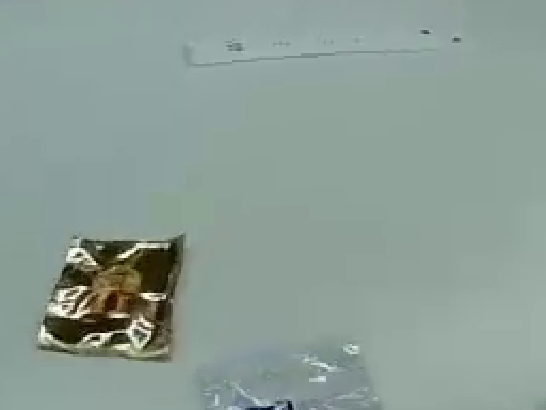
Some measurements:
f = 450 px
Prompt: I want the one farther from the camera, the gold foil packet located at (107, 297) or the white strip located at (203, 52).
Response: The white strip, by depth.

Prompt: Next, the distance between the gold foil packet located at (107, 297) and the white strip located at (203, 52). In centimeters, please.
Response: About 26.0 centimetres, straight-line.

